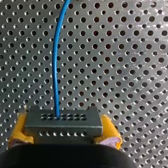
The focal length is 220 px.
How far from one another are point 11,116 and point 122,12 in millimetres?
261

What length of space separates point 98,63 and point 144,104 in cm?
10.3

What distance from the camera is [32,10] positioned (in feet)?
1.115

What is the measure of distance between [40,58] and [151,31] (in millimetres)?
176

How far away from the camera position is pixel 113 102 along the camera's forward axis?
373 mm

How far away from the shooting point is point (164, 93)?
0.365 metres

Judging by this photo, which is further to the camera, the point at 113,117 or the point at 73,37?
the point at 113,117

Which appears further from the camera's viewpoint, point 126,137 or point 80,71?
point 126,137

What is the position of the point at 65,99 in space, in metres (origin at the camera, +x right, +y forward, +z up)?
(-0.033, 0.379, -0.027)

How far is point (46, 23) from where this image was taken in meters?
0.344

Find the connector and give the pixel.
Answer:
[63, 122]

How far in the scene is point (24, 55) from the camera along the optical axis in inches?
14.34

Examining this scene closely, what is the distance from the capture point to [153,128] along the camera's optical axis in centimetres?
38.1

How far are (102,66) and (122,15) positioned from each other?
8.3cm

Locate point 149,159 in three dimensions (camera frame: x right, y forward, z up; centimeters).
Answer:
(11.6, 40.0, -13.5)

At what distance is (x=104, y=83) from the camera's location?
0.373m

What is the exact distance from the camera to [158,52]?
0.348 metres
